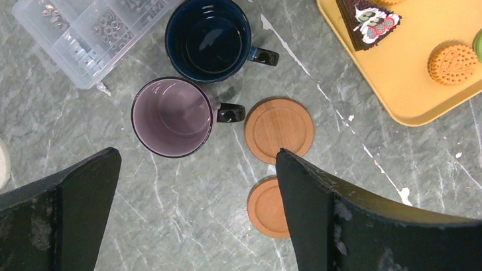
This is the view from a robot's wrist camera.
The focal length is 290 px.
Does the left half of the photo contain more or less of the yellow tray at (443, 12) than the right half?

less

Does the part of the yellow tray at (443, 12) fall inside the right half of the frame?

yes

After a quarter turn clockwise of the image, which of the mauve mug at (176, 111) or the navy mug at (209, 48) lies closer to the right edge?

the navy mug

